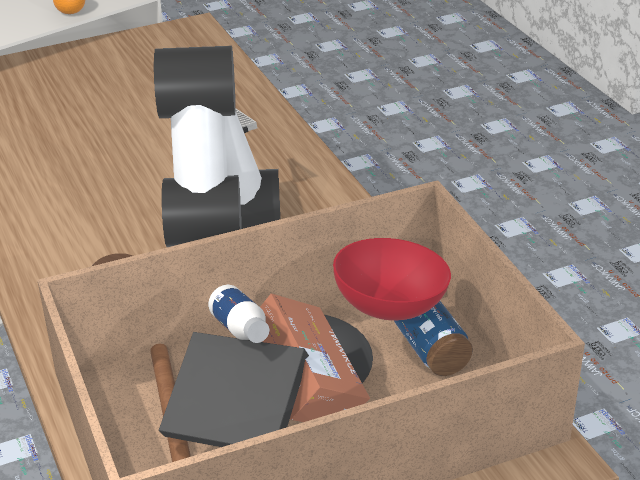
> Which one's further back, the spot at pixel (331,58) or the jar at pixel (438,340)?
the spot at pixel (331,58)
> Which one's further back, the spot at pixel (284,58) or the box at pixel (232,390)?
the spot at pixel (284,58)
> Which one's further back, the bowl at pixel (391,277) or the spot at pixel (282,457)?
the bowl at pixel (391,277)
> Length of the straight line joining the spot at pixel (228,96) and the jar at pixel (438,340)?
around 45 cm
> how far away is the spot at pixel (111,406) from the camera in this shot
around 165 cm
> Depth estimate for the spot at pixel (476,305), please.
around 174 cm
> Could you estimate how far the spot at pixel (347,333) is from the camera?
around 173 cm
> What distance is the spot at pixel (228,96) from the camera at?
around 167 cm
